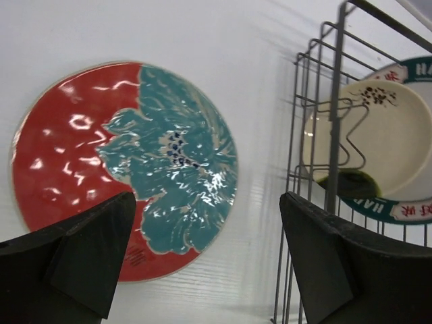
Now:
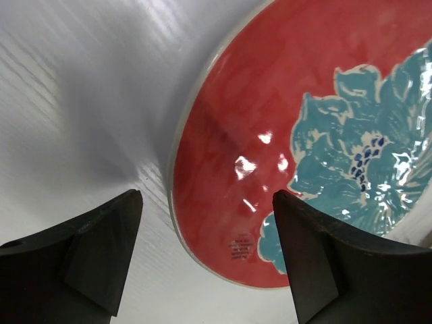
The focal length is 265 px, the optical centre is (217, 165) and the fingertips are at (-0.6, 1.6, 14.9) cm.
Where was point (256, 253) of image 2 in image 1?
[152, 252]
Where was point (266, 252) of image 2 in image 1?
[161, 247]
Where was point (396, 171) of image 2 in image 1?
[206, 142]
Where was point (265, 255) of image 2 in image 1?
[161, 250]
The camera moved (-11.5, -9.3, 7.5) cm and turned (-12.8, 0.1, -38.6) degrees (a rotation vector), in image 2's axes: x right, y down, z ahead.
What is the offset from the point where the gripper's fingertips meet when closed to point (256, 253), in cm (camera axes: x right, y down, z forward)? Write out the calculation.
Match in image 1: (152, 252)
Lens distortion: small
With the camera's turn undone = (152, 252) rotated by (12.8, -0.1, 38.6) degrees = (133, 137)
Disparity in x = 133 - 256 = -123 px
Pixels from centre = 133 - 217 = -84 px
Depth = (focal length * move right - pixels from centre * move ahead) / disparity = (265 * (-11.5) - (-84) * 7.5) / (-123) = (-3047.5 - (-630)) / (-123) = -2417.5 / (-123) = 19.7 cm
Right of the camera = (x - centre x) * depth / focal length = (256 - 217) * 19.7 / 265 = 2.9 cm
Down from the camera = (y - centre y) * depth / focal length = (253 - 165) * 19.7 / 265 = 6.5 cm
Offset = (right, down, depth) - fingertips = (2.9, 6.5, 19.7) - (-0.6, 1.6, 14.9) = (3.5, 4.9, 4.8) cm
Is that point where the fingertips would close? no
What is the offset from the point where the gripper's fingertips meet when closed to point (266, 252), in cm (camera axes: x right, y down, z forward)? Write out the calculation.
Match in image 1: (161, 247)
Lens distortion: small
With the camera's turn undone = (161, 247) rotated by (12.8, -0.1, 38.6) degrees = (143, 139)
Disparity in x = 143 - 266 = -123 px
Pixels from centre = 143 - 217 = -74 px
Depth = (focal length * move right - pixels from centre * move ahead) / disparity = (265 * (-11.5) - (-74) * 7.5) / (-123) = (-3047.5 - (-555)) / (-123) = -2492.5 / (-123) = 20.3 cm
Right of the camera = (x - centre x) * depth / focal length = (266 - 217) * 20.3 / 265 = 3.8 cm
Down from the camera = (y - centre y) * depth / focal length = (252 - 165) * 20.3 / 265 = 6.7 cm
Offset = (right, down, depth) - fingertips = (3.8, 6.7, 20.3) - (-0.6, 1.6, 14.9) = (4.4, 5.1, 5.4) cm
Is that point where the fingertips would close? no
